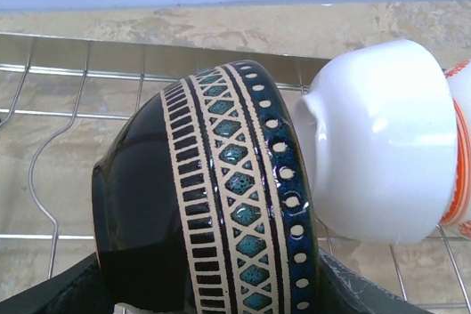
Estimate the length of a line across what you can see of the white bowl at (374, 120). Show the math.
Physical size ≈ 9.8 cm
Edge pixels: (357, 50), (406, 243)
Size in the image = √((406 - 357)² + (243 - 50)²) = 199 px
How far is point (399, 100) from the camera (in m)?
0.164
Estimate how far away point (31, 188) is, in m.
0.262
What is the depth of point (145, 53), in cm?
24.8
